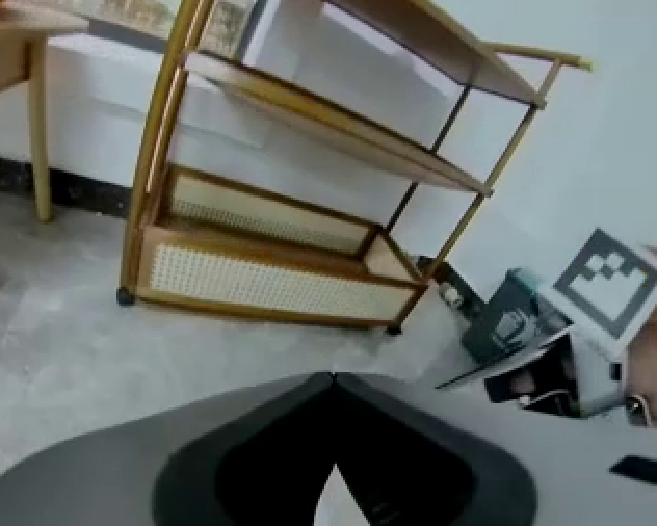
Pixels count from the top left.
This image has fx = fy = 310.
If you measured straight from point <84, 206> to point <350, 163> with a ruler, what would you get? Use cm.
The vector from point <84, 206> to point <350, 163> has a length of 72.6cm.
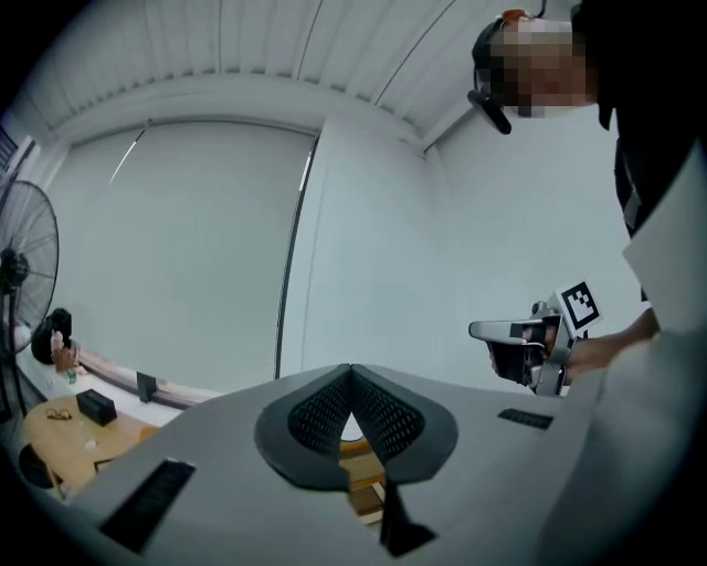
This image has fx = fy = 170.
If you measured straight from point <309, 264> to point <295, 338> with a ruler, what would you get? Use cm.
The vector from point <309, 264> to point <295, 338> has a length of 35.2cm.
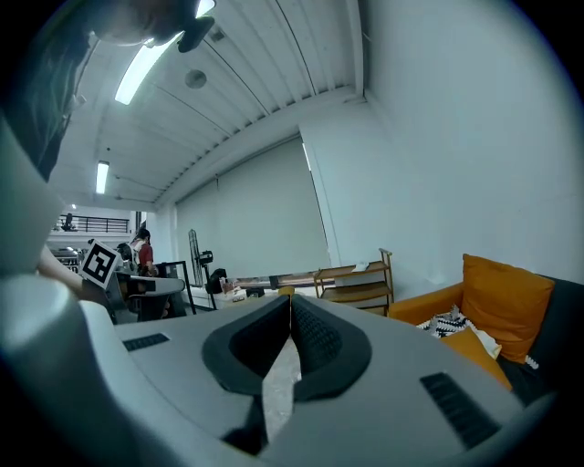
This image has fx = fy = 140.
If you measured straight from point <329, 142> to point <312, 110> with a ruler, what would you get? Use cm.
The vector from point <329, 142> to point <312, 110> has a length of 58.7cm.
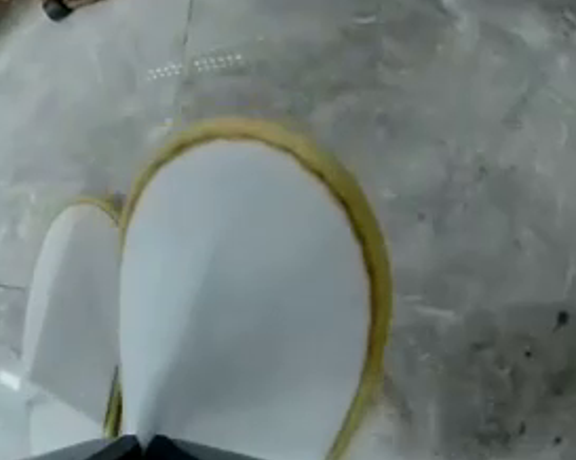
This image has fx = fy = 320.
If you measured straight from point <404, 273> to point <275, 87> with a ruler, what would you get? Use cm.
The vector from point <404, 273> to point <275, 87> has a length of 15.9cm.
